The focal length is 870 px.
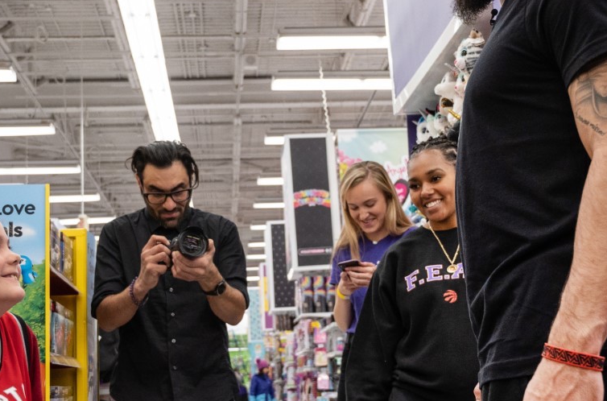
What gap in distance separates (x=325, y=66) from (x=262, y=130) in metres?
3.29

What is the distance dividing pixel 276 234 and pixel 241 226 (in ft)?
45.8

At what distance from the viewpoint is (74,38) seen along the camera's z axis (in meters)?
13.1

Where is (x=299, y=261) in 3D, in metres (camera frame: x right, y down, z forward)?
(-0.04, 0.60, 8.67)

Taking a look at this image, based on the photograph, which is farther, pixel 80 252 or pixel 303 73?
pixel 303 73

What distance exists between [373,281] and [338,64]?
520 inches

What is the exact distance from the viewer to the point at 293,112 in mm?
17308

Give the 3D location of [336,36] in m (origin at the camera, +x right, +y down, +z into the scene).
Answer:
(0.40, -1.97, 10.34)

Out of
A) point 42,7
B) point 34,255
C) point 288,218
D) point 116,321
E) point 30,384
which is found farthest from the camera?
point 42,7

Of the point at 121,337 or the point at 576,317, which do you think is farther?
the point at 121,337

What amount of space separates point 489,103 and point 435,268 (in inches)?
43.9

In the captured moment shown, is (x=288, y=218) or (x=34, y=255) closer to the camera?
(x=34, y=255)

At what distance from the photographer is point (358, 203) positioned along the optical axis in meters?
3.19

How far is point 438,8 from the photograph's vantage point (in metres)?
2.93

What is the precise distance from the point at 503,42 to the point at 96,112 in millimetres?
14602

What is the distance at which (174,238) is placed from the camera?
2855 mm

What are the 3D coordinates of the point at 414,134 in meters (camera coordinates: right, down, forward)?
(0.48, -0.29, 3.79)

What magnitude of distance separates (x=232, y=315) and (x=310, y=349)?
6.84 metres

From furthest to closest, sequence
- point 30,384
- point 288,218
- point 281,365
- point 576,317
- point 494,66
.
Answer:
1. point 281,365
2. point 288,218
3. point 30,384
4. point 494,66
5. point 576,317

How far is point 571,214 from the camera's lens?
1150mm

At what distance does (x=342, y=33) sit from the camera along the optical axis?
10505mm

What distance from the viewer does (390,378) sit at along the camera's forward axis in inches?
95.4

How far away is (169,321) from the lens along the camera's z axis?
110 inches
